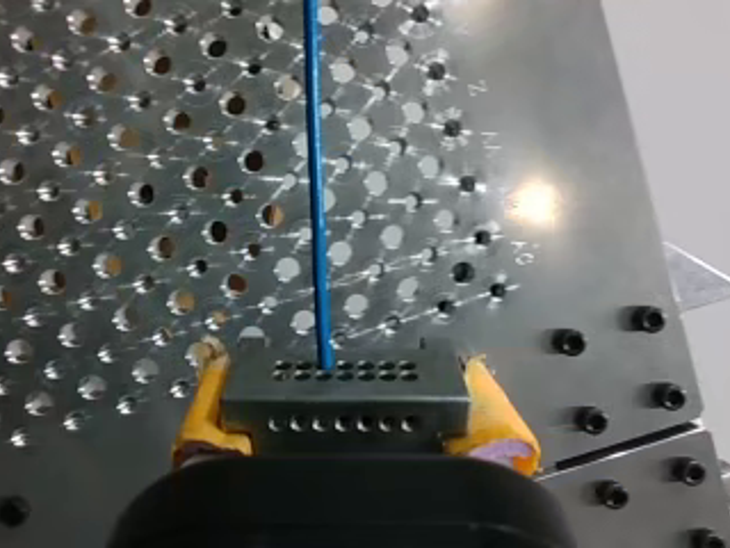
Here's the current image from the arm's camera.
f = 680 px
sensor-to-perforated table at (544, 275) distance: 250 millimeters
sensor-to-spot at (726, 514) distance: 262 millimeters
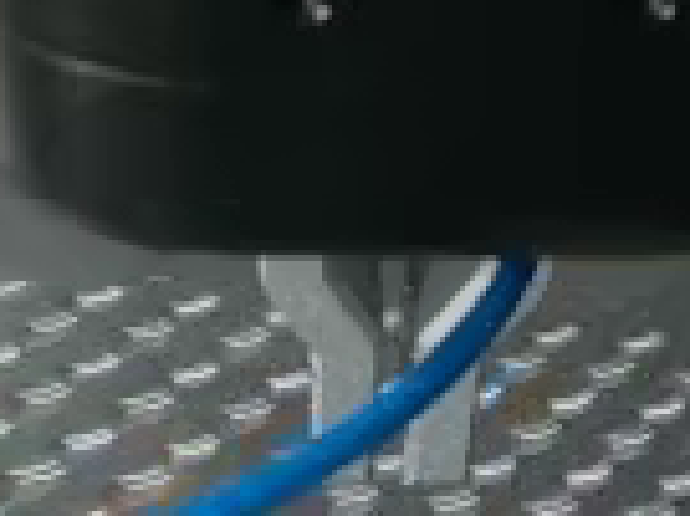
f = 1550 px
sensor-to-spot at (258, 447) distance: 296 millimeters
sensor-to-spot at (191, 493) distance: 284 millimeters
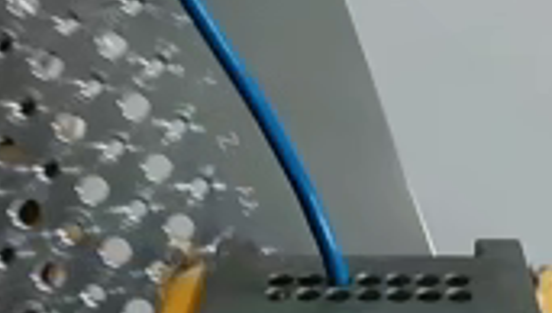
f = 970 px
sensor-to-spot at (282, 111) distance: 302 millimeters
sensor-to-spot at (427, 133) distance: 321 millimeters
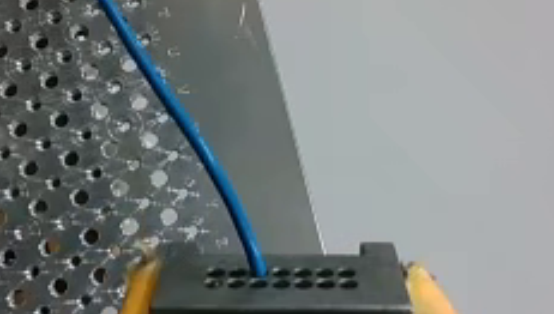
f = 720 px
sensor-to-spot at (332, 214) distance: 382 millimeters
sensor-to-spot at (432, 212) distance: 392 millimeters
